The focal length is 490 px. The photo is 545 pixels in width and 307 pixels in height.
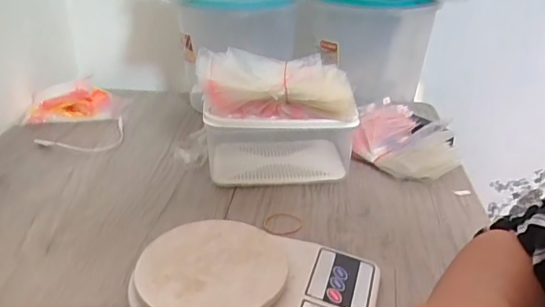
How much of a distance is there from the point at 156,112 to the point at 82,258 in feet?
1.221

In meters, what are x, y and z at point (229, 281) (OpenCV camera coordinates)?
(-0.037, 0.110, 0.419)

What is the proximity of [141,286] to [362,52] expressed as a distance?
1.623 feet

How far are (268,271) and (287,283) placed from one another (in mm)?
20

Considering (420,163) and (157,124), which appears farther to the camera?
(157,124)

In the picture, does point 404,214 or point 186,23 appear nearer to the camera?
point 404,214

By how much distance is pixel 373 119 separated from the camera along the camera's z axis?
0.682 meters

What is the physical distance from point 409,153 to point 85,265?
402 millimetres

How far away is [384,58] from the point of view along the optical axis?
2.597 ft

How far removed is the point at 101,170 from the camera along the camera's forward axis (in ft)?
2.115

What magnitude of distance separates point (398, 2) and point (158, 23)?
374 millimetres

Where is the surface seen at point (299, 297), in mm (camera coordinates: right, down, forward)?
(23, 125, 426)

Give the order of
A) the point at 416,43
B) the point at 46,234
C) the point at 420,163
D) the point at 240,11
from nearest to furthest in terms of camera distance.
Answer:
the point at 46,234, the point at 420,163, the point at 240,11, the point at 416,43

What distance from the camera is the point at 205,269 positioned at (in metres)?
0.433

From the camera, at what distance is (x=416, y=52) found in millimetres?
820

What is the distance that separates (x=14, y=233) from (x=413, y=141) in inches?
19.00

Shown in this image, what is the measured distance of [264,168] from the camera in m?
0.618

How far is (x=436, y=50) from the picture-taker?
822mm

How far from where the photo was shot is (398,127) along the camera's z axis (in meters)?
0.694

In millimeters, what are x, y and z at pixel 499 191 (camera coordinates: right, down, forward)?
(486, 81, 1055)

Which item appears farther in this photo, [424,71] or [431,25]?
[424,71]

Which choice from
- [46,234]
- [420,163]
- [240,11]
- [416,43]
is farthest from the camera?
[416,43]

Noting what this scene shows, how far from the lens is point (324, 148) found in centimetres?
71.0
